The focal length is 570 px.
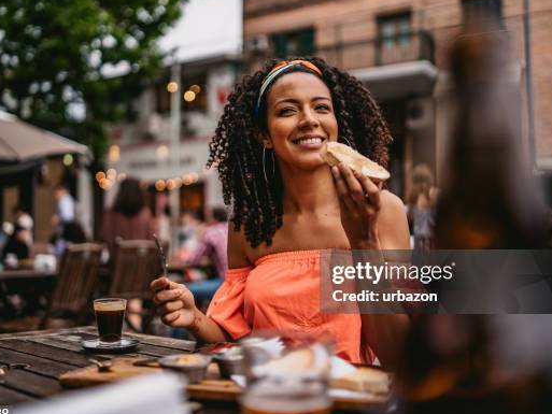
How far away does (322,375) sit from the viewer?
79cm

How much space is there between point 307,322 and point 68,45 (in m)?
11.8

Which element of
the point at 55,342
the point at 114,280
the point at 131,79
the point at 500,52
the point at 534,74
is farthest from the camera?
the point at 131,79

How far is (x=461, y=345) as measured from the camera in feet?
2.34

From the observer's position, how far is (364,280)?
1.25 metres

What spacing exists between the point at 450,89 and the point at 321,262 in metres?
1.17

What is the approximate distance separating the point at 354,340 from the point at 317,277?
218 mm

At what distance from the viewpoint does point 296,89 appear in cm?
189

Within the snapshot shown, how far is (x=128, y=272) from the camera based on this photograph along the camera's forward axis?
5.32 meters

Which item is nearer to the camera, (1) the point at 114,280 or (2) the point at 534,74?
(2) the point at 534,74

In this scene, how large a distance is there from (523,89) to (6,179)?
572 inches

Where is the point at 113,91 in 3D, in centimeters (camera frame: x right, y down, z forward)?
(-417, -295, 1444)

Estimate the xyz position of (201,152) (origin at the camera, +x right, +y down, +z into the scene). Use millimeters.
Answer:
(-2413, -1782, 18352)

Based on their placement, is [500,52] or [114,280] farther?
[114,280]

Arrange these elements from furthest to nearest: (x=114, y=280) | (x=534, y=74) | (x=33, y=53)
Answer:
(x=33, y=53) > (x=114, y=280) > (x=534, y=74)

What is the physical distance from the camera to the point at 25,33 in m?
11.8

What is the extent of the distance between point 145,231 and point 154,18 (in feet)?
29.6

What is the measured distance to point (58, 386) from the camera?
4.28 ft

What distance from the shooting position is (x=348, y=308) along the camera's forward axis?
1660 mm

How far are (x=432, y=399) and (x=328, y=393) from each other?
0.50 feet

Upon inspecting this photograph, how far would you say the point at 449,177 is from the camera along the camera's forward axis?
69 centimetres

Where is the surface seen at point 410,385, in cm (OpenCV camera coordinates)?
(18, 24, 76)

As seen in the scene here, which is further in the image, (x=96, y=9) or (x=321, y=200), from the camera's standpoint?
(x=96, y=9)
